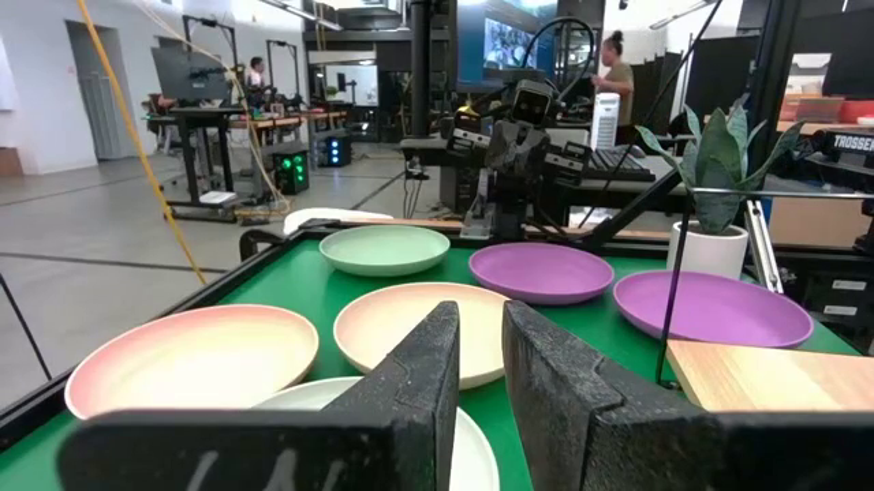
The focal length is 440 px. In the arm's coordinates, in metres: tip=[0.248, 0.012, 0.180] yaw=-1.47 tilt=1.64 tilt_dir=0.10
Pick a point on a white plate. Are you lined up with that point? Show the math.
White plate: pixel (474, 465)
Where the gripper would land if lowered vertically: below the picture
Error right in the picture ~ 0.011 m
Error up in the picture ~ 0.135 m
Picture right, in the arm's axes = (cos(yaw), sin(yaw)) = (cos(-1.47), sin(-1.47)) = (0.101, -0.995)
Picture up, in the arm's axes = (-sin(yaw), cos(yaw)) = (0.995, 0.101)
Move = error right * picture right + error up * picture up = 0.011 * (0.101, -0.995) + 0.135 * (0.995, 0.101) = (0.135, 0.003) m
Target = tip + move = (0.248, 0.012) + (0.135, 0.003) = (0.383, 0.015) m
Length of the move = sqrt(0.135**2 + 0.003**2) = 0.135 m
Lined up (within 0.02 m)? 0.135 >= 0.02, so no
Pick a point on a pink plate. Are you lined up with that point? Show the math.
Pink plate: pixel (213, 356)
Where the gripper would land if lowered vertically: below the picture
Error right in the picture ~ -0.232 m
Error up in the picture ~ 0.281 m
Picture right, in the arm's axes = (cos(yaw), sin(yaw)) = (cos(-1.47), sin(-1.47)) = (0.101, -0.995)
Picture up, in the arm's axes = (-sin(yaw), cos(yaw)) = (0.995, 0.101)
Move = error right * picture right + error up * picture up = -0.232 * (0.101, -0.995) + 0.281 * (0.995, 0.101) = (0.256, 0.259) m
Target = tip + move = (0.248, 0.012) + (0.256, 0.259) = (0.504, 0.271) m
Length of the move = sqrt(0.256**2 + 0.259**2) = 0.364 m
Lined up (within 0.02 m)? 0.364 >= 0.02, so no
